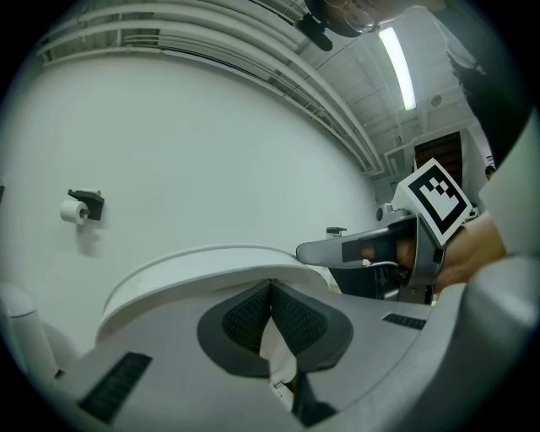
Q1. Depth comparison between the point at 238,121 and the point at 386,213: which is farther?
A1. Measured from the camera, the farther of the point at 238,121 and the point at 386,213 is the point at 238,121.

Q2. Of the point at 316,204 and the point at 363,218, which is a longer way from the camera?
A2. Seen from the camera, of the point at 316,204 and the point at 363,218 the further one is the point at 363,218.

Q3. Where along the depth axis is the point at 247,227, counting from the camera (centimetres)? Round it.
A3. Along the camera's viewing axis, the point at 247,227 is 71 cm out.

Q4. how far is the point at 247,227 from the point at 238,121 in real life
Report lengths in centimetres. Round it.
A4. In the real scene, the point at 238,121 and the point at 247,227 are separated by 78 cm, point to point.

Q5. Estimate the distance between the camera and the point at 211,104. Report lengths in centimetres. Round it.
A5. The point at 211,104 sits 69 cm from the camera.

